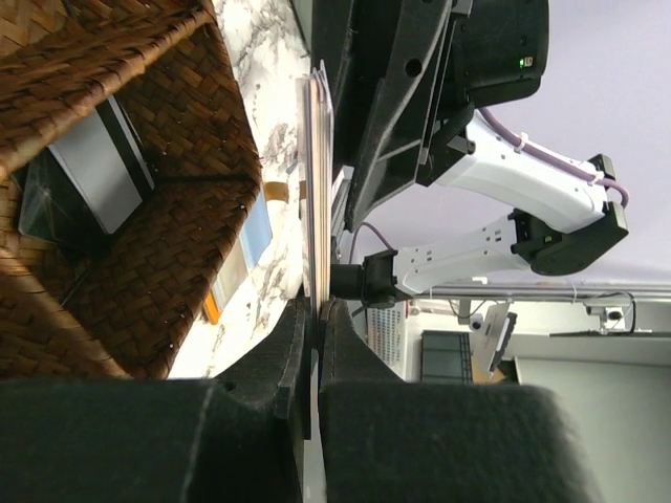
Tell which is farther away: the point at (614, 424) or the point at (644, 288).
the point at (614, 424)
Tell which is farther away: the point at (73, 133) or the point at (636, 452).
the point at (636, 452)
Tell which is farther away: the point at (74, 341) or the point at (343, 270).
the point at (343, 270)
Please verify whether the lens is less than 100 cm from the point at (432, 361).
no
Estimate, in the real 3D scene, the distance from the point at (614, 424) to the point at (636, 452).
around 19.7 cm
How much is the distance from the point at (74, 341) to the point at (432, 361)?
around 310.4 cm
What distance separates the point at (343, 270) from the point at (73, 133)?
around 52.2 cm
